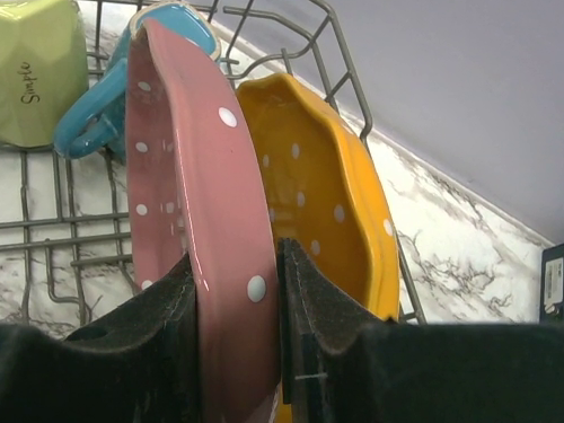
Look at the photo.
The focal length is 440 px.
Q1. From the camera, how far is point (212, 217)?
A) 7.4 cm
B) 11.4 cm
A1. B

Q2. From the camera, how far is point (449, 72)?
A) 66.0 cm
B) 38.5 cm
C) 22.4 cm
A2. B

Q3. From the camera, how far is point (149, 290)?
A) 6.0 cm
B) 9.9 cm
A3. B

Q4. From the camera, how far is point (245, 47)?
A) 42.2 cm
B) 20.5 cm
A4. A

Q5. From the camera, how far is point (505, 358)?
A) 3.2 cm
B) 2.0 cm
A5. A

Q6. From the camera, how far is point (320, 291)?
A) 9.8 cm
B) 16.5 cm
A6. A

